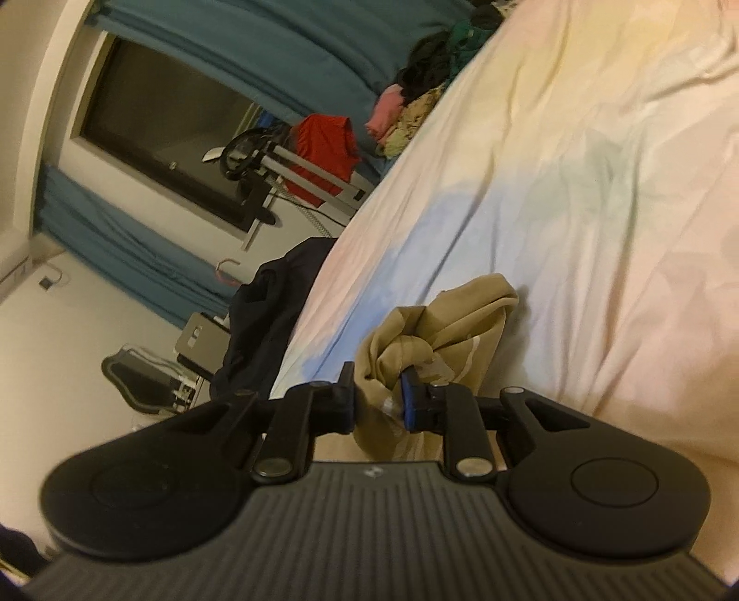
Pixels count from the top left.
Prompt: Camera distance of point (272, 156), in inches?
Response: The depth is 47 inches.

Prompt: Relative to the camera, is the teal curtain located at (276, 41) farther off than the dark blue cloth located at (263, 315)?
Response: Yes

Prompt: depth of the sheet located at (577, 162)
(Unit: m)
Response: 0.23 meters from the camera.

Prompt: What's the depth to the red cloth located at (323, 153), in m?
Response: Its depth is about 1.24 meters.

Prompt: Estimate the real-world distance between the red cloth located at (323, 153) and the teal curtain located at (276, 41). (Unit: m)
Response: Roughly 0.64 meters in a straight line.

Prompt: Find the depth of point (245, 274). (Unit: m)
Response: Point (245, 274) sits about 2.00 meters away.

